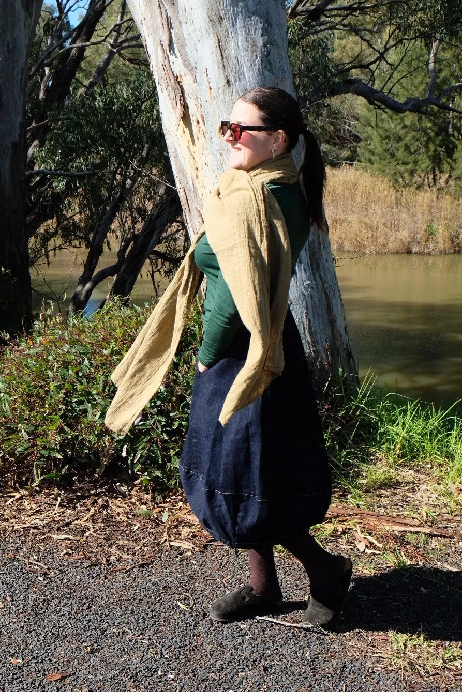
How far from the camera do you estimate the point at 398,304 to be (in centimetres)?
1373

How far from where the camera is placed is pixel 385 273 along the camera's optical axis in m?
17.0

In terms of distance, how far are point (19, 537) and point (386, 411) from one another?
241 cm

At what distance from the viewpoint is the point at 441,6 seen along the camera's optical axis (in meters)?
9.95

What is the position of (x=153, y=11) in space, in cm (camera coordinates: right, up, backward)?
(-44, 191, -409)

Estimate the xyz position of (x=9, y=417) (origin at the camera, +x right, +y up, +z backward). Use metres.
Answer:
(-1.23, -0.40, -3.97)

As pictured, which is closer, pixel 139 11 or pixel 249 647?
pixel 249 647

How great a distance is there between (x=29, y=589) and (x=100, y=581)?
11.7 inches

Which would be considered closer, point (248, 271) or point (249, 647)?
point (248, 271)

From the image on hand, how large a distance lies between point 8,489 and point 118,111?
6201 millimetres

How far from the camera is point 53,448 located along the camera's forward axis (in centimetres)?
387

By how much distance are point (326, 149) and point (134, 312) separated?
2707cm

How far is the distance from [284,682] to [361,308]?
37.1 feet

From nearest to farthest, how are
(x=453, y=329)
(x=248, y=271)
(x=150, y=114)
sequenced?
1. (x=248, y=271)
2. (x=150, y=114)
3. (x=453, y=329)

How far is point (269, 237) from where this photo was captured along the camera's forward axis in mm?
2260

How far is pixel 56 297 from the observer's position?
43.9 ft

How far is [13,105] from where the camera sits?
8852 mm

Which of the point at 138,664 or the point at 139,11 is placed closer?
the point at 138,664

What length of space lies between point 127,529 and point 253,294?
1855 mm

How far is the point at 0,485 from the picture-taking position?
13.1ft

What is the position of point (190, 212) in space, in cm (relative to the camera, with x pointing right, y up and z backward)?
(-25, 82, -438)

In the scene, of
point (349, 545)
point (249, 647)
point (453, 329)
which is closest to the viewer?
point (249, 647)

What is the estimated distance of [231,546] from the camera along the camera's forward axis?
2.53 metres
